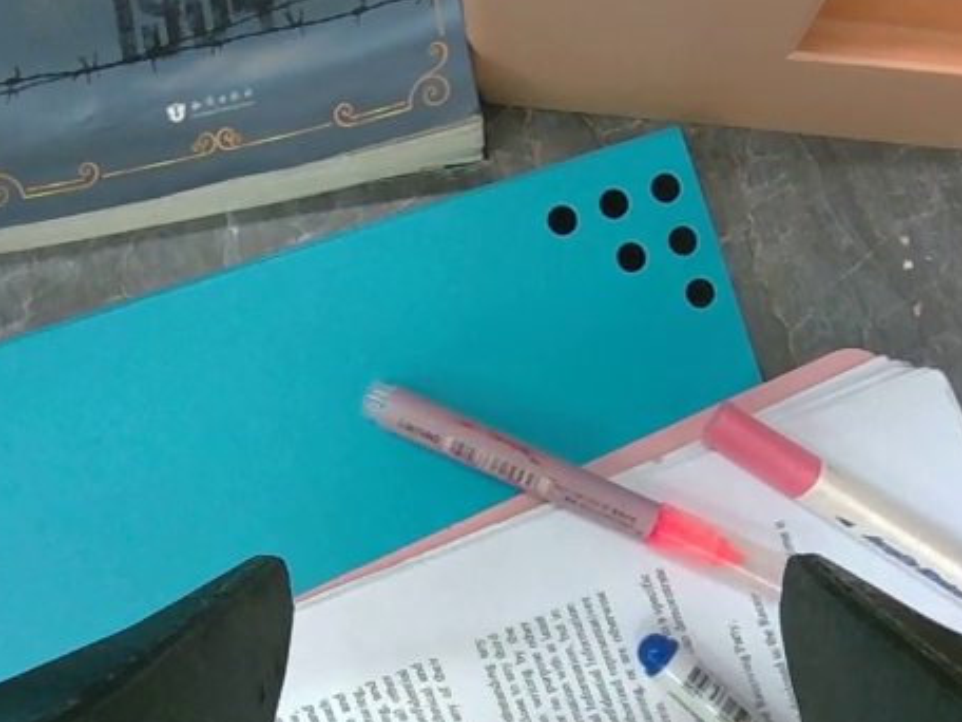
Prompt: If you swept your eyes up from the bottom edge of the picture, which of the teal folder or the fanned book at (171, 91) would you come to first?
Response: the teal folder

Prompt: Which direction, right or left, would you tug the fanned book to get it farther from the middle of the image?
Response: left

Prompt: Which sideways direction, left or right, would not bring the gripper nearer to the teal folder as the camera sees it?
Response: right

